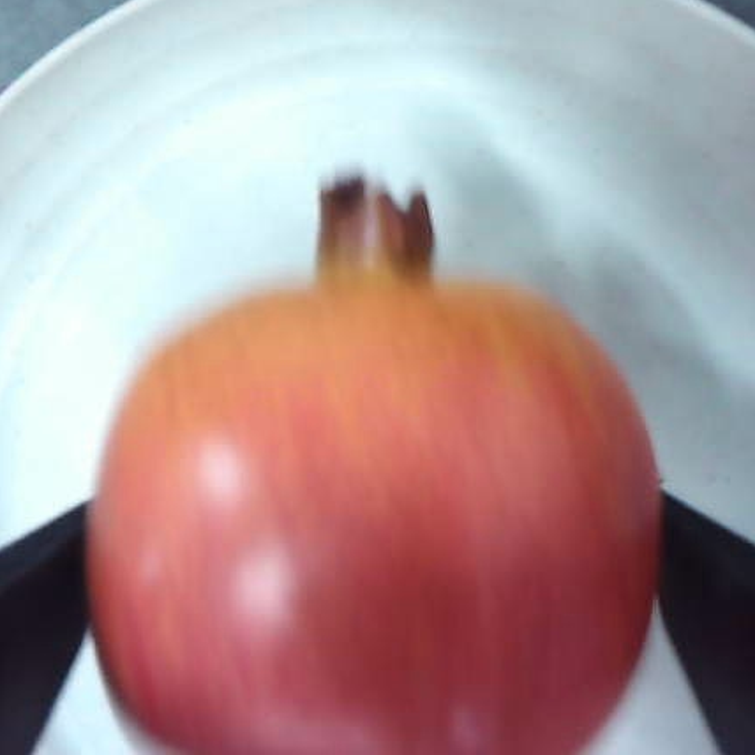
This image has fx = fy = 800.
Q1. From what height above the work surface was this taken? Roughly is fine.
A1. 151 mm

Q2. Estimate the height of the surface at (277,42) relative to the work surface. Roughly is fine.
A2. 20 mm

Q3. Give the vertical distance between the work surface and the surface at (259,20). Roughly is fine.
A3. 23 mm

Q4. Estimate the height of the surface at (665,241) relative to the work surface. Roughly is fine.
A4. 0 mm

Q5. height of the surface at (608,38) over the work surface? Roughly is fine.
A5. 19 mm

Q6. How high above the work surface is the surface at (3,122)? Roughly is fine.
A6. 28 mm

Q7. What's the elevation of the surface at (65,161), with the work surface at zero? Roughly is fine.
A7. 21 mm

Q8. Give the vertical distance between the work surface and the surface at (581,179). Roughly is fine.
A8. 0 mm

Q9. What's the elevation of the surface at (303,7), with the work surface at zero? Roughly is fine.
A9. 23 mm

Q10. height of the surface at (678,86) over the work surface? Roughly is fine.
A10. 15 mm

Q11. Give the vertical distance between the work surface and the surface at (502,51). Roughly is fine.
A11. 16 mm

